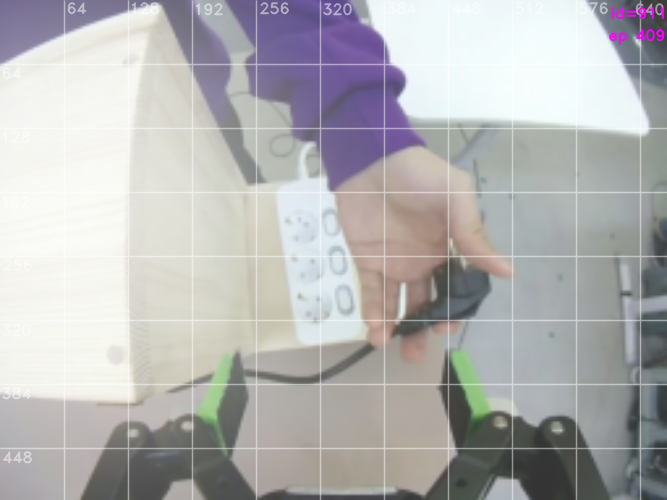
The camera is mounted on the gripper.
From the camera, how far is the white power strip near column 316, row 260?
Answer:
39.4 cm
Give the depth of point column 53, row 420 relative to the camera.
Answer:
42.4 cm
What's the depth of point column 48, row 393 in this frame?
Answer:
12.6 cm
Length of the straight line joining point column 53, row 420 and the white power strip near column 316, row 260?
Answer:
47.9 cm
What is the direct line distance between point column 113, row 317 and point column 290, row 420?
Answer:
36.6 cm
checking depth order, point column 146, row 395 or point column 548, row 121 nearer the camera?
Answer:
point column 146, row 395
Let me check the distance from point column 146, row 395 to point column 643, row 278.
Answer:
208.0 cm
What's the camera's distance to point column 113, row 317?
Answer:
13.3 cm
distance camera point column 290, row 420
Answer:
44.9 cm
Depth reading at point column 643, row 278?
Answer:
143.4 cm
